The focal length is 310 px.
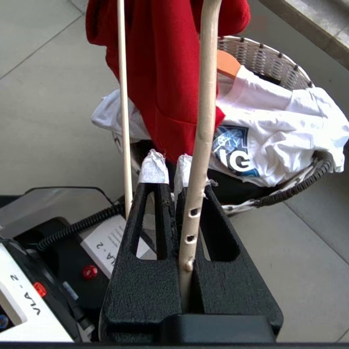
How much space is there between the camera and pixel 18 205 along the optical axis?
0.641 metres

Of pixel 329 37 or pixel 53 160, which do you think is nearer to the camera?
pixel 329 37

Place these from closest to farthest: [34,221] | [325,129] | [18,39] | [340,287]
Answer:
1. [325,129]
2. [34,221]
3. [340,287]
4. [18,39]

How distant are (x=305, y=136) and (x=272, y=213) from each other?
1.242 ft

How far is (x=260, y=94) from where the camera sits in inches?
23.08

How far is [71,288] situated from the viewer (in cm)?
59.2

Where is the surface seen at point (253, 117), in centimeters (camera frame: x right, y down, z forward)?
(13.7, -10.0, 57.1)

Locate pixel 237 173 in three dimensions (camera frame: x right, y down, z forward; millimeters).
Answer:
(106, -2, 553)

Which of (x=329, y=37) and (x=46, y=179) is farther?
(x=46, y=179)

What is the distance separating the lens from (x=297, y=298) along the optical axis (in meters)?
0.819

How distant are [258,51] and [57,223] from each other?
0.522 m

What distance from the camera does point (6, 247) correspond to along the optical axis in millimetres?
410

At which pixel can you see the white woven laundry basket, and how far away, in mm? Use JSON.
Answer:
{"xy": [268, 60], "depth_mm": 633}

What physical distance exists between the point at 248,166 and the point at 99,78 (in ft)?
2.068

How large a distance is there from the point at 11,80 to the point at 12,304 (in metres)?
0.857

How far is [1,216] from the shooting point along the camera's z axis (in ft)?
2.081

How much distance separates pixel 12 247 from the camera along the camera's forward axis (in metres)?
0.426

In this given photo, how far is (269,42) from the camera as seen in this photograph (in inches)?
33.45
